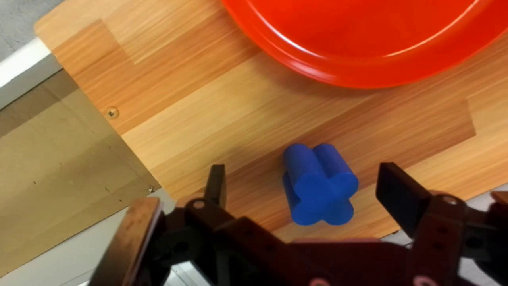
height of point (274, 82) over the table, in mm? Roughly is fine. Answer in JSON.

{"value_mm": 0}

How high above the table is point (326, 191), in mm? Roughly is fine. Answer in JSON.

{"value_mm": 43}

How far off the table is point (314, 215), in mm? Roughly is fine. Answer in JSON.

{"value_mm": 43}

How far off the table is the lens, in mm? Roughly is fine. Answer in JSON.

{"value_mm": 170}

